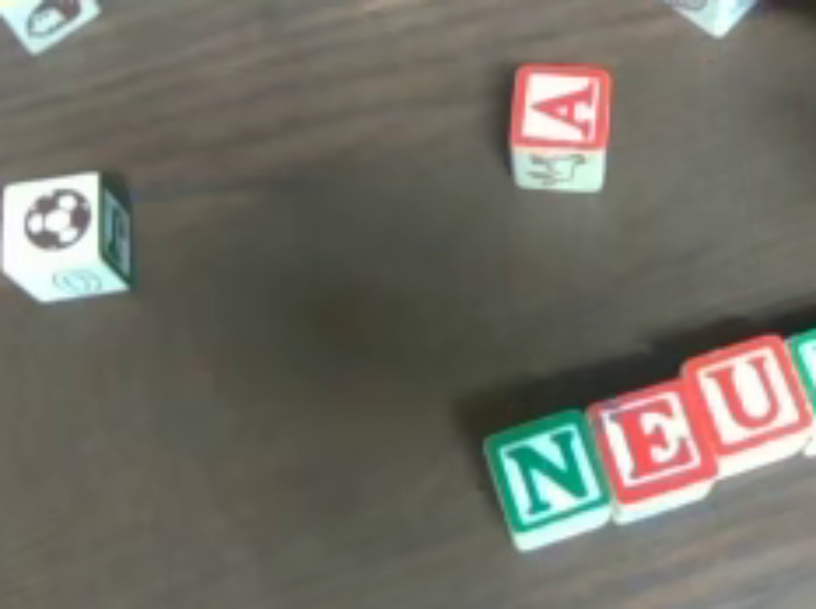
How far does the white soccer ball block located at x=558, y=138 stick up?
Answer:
I'd say 32 mm.
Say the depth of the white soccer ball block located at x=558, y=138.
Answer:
Roughly 355 mm.
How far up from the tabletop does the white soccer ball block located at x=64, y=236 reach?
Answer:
It's 32 mm tall.
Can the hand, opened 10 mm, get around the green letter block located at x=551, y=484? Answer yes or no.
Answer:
No.
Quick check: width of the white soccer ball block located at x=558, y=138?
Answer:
It's about 29 mm across.
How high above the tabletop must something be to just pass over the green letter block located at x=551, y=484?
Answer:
It reaches 30 mm.
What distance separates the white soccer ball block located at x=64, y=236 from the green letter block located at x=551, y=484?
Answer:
166 mm
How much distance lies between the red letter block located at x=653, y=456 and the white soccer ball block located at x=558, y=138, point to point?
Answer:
Close to 103 mm.
